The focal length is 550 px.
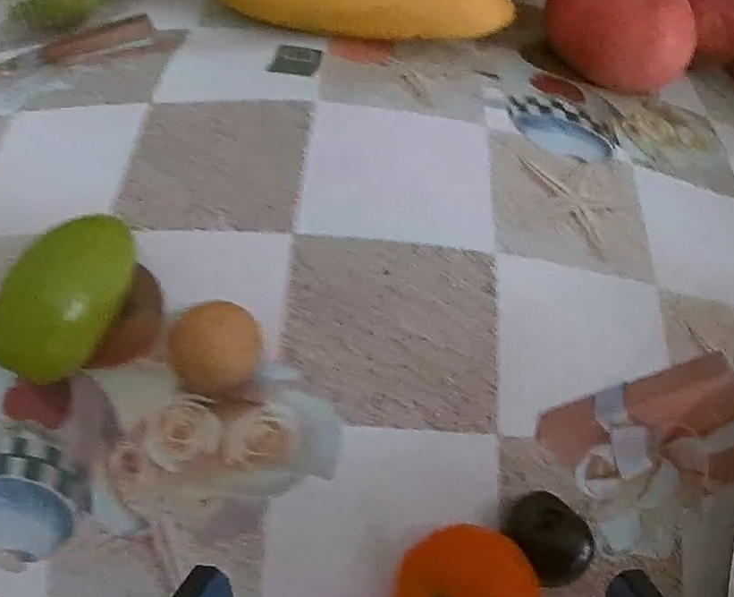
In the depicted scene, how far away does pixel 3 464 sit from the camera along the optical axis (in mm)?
136

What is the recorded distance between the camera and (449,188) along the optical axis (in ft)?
0.63

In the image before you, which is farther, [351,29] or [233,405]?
[351,29]

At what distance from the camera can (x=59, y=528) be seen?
5.12 inches

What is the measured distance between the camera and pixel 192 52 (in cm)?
21.8

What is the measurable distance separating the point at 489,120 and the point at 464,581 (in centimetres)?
17.2

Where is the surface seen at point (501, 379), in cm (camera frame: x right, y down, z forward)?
(4.1, 2.4, 16.2)

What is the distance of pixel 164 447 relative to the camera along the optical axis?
14.4cm

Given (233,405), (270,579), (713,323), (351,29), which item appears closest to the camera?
(270,579)

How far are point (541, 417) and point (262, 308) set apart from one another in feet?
0.30

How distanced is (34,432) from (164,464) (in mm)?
45

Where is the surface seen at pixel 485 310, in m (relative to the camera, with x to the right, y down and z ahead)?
(0.037, 0.003, 0.171)

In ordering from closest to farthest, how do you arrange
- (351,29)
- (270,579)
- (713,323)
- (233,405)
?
(270,579), (233,405), (713,323), (351,29)

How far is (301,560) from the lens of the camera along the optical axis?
0.13 meters

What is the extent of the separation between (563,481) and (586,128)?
15.2cm

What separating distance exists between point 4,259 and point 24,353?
0.06 meters

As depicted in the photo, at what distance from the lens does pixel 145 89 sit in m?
0.20

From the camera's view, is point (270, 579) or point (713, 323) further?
point (713, 323)

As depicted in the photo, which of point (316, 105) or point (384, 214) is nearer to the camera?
point (384, 214)

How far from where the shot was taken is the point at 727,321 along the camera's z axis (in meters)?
0.18

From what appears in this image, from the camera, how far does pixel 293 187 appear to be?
18.5 centimetres

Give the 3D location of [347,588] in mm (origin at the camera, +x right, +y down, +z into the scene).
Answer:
(-6, 76, 131)

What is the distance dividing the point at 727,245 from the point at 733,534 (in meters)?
0.12
